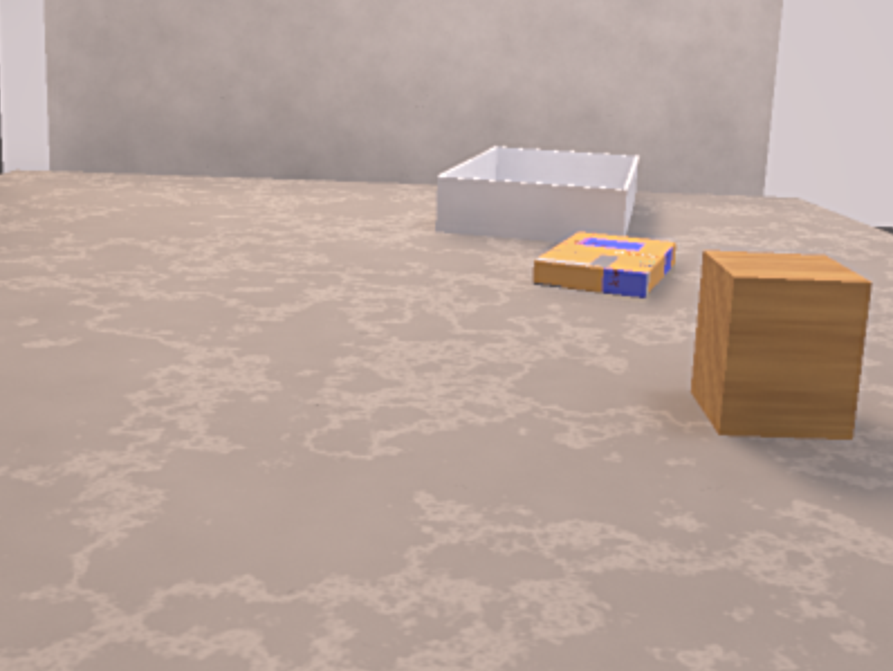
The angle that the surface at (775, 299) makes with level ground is 90 deg.
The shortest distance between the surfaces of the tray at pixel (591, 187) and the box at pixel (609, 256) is 3.7 cm.
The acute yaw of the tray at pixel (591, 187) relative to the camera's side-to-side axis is 77 deg.
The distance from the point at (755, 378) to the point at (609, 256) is 24.6 cm.
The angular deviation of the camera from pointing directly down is 74 deg.
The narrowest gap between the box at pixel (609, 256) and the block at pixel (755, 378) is 15.7 cm.
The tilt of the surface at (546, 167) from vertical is 0 deg.
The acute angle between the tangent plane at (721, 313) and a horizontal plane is 89 deg.
